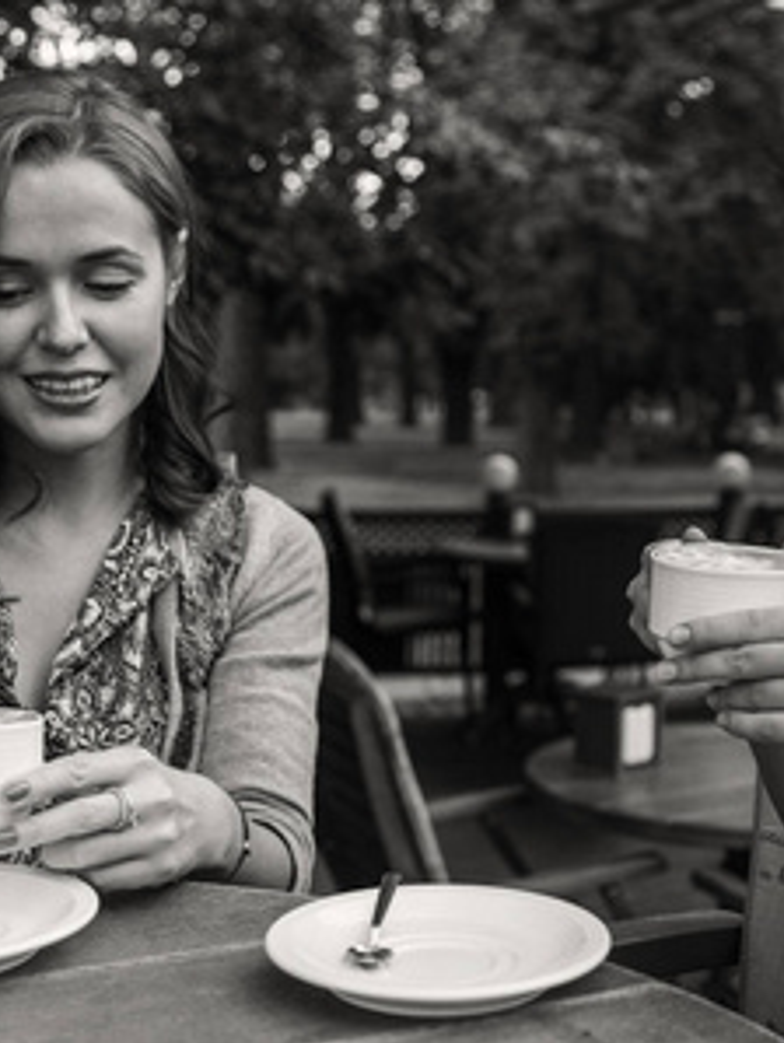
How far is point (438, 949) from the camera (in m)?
1.295
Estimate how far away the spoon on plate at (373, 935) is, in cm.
127.1
